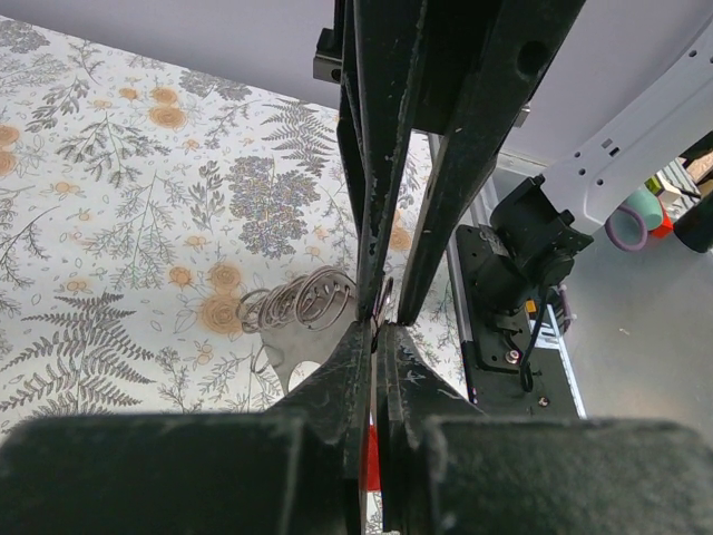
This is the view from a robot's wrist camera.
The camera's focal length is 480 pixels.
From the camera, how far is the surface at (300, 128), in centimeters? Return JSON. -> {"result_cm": 64}
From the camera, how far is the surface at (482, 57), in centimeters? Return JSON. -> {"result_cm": 11}
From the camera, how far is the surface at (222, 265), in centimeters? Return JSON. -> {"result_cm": 47}
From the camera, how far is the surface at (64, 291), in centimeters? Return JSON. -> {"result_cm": 41}
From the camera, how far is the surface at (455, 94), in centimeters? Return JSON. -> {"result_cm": 13}
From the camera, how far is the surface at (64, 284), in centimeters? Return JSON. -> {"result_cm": 41}
